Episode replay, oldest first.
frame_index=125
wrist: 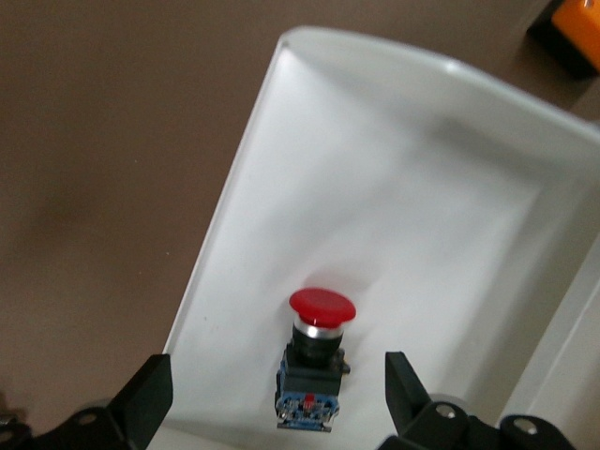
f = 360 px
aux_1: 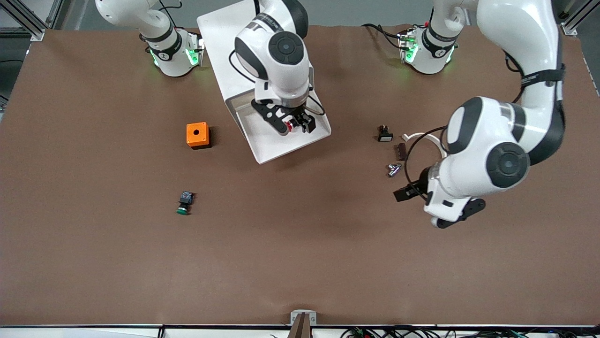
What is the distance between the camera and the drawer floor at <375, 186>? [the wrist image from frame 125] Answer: about 23.7 cm
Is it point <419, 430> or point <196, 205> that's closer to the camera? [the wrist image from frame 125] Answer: point <419, 430>
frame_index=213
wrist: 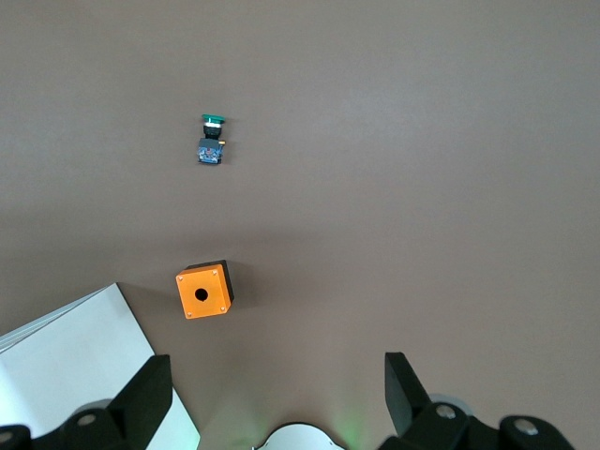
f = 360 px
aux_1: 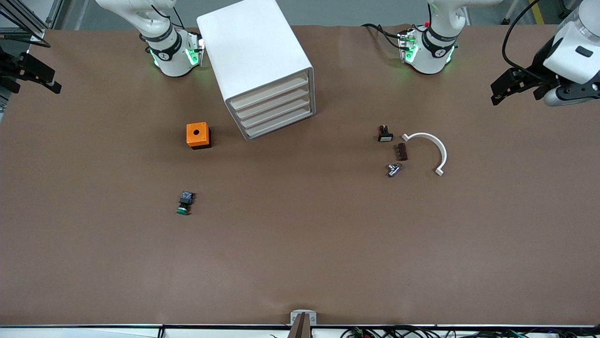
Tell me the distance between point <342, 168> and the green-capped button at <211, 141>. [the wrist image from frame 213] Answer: about 22.3 cm
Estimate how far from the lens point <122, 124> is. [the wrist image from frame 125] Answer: about 34.4 cm
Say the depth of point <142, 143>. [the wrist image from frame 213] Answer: about 62.4 cm
